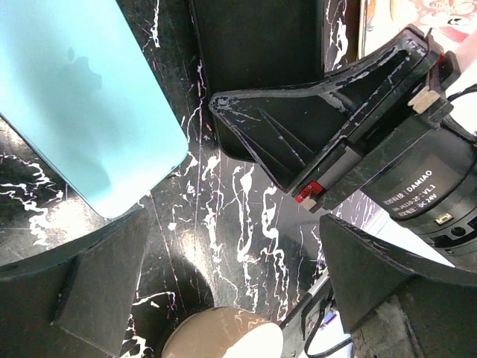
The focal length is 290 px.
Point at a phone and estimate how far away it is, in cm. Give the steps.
Location: (82, 96)
Edge pixels: (16, 130), (147, 63)
Span in pixels = √((147 - 16)² + (130 - 63)²) = 147 px
True span ≈ 7.0 cm
Depth = focal length · true span / span in pixels = 290 · 7.0 / 147 = 13.8 cm
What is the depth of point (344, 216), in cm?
47.4
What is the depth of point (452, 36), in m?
0.379
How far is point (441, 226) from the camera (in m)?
0.146
